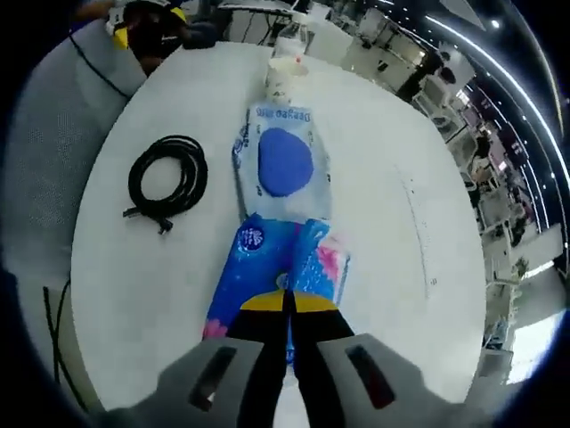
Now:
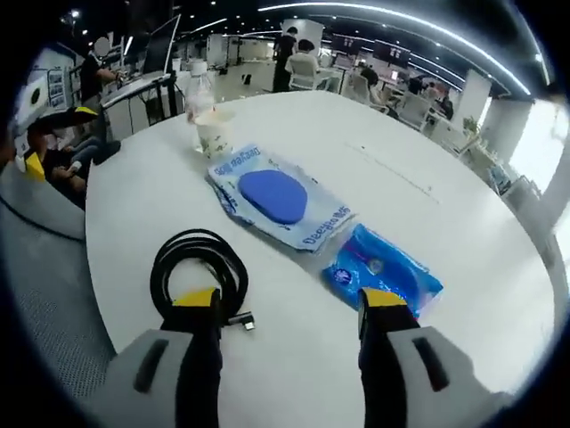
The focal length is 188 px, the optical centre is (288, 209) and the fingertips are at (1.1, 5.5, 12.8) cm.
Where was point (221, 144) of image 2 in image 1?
[279, 91]
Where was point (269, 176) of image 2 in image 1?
[295, 145]
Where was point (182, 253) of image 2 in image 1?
[174, 152]
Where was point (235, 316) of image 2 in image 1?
[165, 218]
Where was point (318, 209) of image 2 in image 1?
[303, 202]
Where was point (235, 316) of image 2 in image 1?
[164, 218]
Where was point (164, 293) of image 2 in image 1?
[140, 173]
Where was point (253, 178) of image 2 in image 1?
[280, 136]
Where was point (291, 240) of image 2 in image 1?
[250, 202]
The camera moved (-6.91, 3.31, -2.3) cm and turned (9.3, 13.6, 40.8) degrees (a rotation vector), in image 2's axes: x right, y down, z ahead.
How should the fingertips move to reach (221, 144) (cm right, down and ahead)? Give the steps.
Same point in image 1: (279, 91)
Lens distortion: too large to triangulate
Depth by eye ≈ 28.2 cm
Right of the camera ≈ -11.0 cm
Down from the camera ≈ -10.8 cm
From the fingertips = (right, down, depth) - fingertips = (-11.0, -10.8, 28.2) - (1.1, 5.5, 12.8) = (-12.1, -16.3, 15.4) cm
Between the fingers? no
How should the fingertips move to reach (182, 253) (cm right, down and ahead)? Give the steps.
Same point in image 1: (174, 152)
Lens distortion: too large to triangulate
Depth by eye ≈ 18.2 cm
Right of the camera ≈ -11.9 cm
Down from the camera ≈ 4.9 cm
From the fingertips = (right, down, depth) - fingertips = (-11.9, 4.9, 18.2) - (1.1, 5.5, 12.8) = (-13.0, -0.6, 5.4) cm
Between the fingers? no
